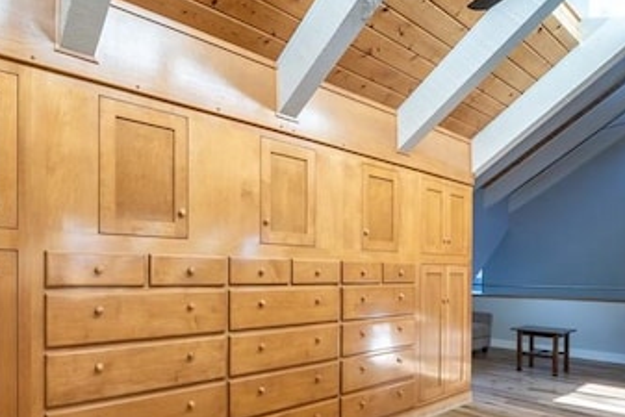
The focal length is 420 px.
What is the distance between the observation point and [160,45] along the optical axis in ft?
6.58

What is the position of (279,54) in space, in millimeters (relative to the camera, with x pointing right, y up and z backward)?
(-245, 848, -2571)

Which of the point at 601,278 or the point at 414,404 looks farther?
the point at 601,278

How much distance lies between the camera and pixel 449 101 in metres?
3.27

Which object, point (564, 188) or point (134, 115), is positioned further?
point (564, 188)

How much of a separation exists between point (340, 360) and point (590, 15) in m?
3.19

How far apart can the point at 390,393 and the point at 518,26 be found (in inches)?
95.5

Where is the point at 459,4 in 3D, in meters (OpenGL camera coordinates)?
(0.79, 1.19, -3.08)

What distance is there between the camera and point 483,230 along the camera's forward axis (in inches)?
295

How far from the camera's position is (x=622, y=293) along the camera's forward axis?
7.03 metres

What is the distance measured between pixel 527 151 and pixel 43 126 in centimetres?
610

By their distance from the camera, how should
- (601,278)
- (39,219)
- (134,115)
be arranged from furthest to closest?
(601,278), (134,115), (39,219)

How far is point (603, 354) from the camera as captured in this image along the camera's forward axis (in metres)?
6.19

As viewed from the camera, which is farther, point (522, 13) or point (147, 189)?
point (522, 13)

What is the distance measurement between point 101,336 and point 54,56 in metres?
1.16

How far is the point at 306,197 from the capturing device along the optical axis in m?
2.65

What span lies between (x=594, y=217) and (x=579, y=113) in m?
2.13

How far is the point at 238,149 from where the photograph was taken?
7.50 ft

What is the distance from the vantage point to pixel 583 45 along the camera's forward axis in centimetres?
397

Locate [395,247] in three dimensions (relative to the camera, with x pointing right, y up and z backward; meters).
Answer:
(0.54, -0.32, -3.30)

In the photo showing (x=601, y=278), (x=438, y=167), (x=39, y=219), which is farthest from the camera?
(x=601, y=278)

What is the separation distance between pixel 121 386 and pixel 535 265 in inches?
297

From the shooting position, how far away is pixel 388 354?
10.2 ft
